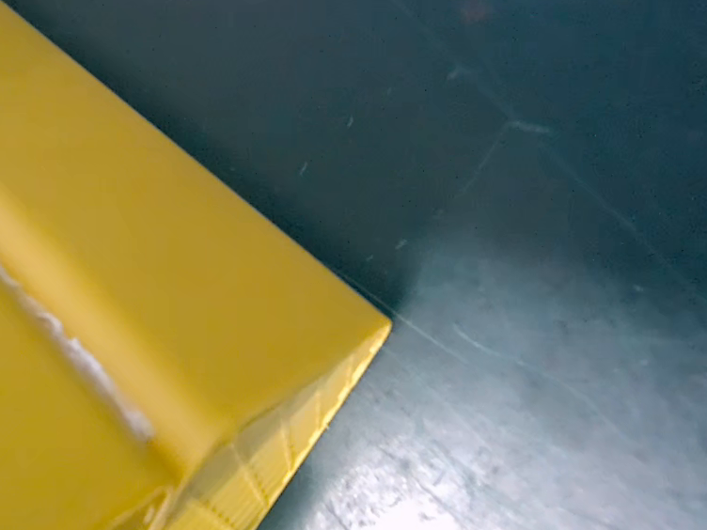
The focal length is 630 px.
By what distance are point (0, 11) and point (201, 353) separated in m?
0.131

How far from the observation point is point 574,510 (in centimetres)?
14.3

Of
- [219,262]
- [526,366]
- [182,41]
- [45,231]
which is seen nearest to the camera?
[45,231]

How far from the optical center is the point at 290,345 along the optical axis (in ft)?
0.364

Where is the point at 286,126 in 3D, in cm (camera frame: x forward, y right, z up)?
(15.4, -1.7, 3.1)

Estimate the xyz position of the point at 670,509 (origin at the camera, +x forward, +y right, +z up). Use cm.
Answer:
(13.6, 5.4, -4.2)

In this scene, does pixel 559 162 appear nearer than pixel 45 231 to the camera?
No

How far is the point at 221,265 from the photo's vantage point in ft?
0.388

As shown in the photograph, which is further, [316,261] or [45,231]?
[316,261]

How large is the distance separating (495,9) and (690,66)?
0.108 ft

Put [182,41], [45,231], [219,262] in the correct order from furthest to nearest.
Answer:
[182,41] > [219,262] > [45,231]

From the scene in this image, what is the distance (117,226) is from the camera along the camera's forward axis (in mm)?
108

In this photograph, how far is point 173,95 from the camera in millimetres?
166

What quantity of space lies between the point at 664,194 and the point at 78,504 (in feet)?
0.357

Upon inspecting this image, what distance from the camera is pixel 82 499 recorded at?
7.2 cm

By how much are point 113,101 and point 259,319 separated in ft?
0.262

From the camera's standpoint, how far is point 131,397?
0.283 ft

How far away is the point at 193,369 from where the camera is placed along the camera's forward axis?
0.091 metres

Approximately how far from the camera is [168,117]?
0.167m

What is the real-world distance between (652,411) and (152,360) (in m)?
0.093

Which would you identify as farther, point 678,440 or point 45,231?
point 678,440

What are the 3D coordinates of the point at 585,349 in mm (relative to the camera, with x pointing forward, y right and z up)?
(137, 41, -15)

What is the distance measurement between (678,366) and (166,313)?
0.091 meters
